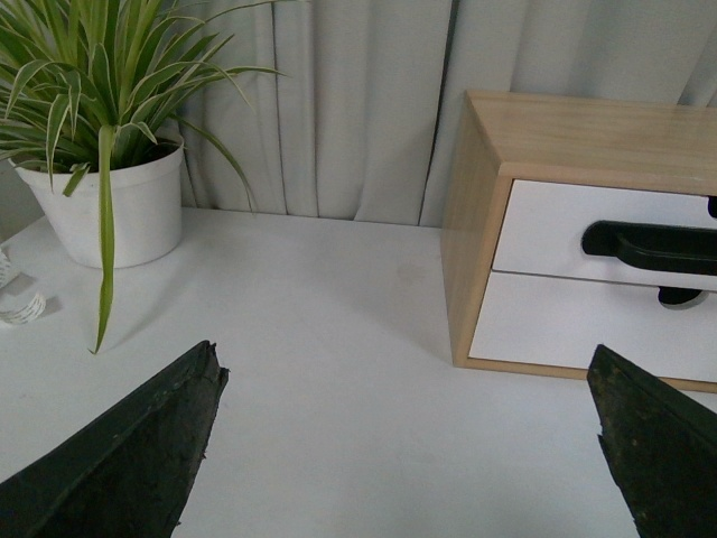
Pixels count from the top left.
Right now, the drawer at (549, 230) is 11 inches from the gripper tips.
